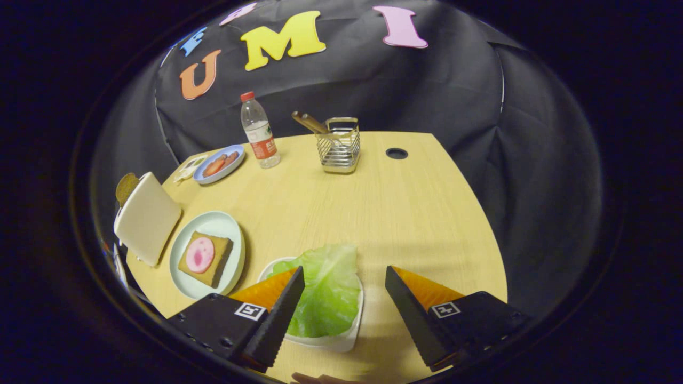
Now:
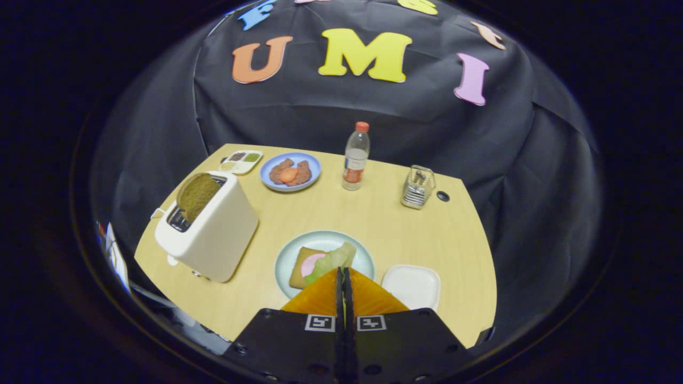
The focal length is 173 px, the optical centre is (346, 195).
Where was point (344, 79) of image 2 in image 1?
[269, 67]
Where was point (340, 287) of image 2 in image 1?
on the gripper
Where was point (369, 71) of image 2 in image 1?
[288, 52]
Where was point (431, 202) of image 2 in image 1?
[372, 163]
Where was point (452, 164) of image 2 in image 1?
[424, 123]
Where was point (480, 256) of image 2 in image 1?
[473, 238]
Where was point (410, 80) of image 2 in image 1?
[331, 45]
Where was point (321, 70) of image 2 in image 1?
[247, 67]
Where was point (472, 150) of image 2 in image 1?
[440, 100]
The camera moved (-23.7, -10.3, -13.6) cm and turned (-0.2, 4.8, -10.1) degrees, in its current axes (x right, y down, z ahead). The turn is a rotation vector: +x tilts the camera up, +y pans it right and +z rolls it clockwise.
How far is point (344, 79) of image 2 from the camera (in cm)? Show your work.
Same point in image 1: (269, 67)
Lens distortion: too large to triangulate
Estimated depth ≈ 54.5 cm
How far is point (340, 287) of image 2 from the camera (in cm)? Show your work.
Same point in image 1: it moves with the camera, so can't triangulate
Estimated depth ≈ 10.4 cm
